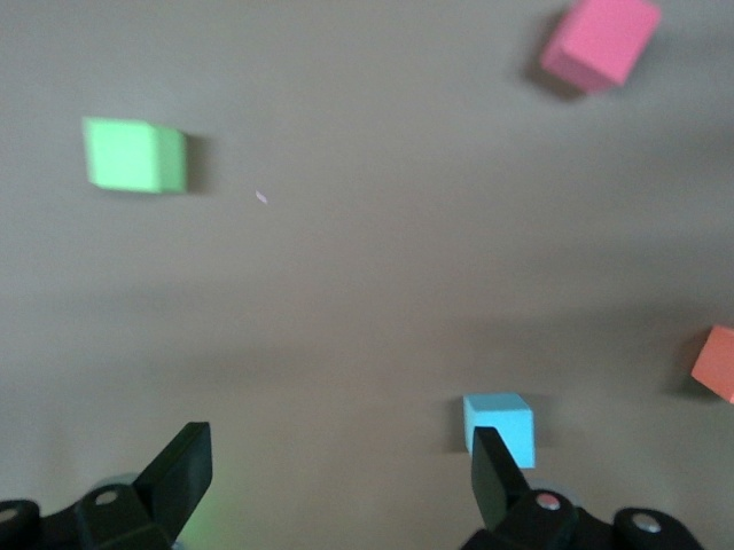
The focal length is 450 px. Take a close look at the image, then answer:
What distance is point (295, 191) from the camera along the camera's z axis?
1.516 feet

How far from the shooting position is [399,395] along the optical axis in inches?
20.14

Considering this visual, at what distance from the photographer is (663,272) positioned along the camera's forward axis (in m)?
0.470

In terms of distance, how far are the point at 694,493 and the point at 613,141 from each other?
432mm

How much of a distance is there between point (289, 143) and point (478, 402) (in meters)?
0.338

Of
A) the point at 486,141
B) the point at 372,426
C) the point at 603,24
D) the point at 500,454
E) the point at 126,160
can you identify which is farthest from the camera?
the point at 372,426

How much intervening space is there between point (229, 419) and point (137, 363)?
125 mm

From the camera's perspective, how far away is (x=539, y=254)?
1.540 feet

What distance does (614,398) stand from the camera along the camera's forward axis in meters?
0.505

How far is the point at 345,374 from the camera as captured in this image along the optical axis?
1.664 ft

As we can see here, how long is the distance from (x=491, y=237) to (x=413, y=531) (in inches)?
14.83

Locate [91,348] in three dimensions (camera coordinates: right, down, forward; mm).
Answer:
(-323, 80, 510)

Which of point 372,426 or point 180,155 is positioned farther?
point 372,426

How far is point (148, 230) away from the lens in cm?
47.6

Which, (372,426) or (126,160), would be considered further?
(372,426)

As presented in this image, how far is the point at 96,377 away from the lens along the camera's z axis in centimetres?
51.8

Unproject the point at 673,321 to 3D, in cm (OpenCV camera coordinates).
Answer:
(33.2, 4.5, 48.2)
